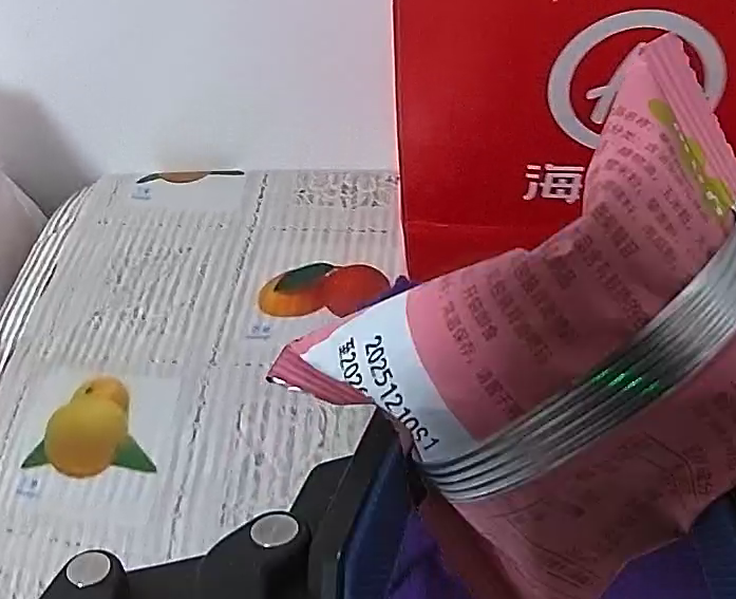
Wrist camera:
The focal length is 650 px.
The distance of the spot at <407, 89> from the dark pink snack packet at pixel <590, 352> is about 24 centimetres.
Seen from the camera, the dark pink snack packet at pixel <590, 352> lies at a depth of 8 centimetres.
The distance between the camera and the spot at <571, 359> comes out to 8 centimetres.
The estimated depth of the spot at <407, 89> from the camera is 29 centimetres.
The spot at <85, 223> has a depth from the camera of 46 centimetres.
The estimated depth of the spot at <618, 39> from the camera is 25 centimetres.
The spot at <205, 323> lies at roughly 39 centimetres from the camera.
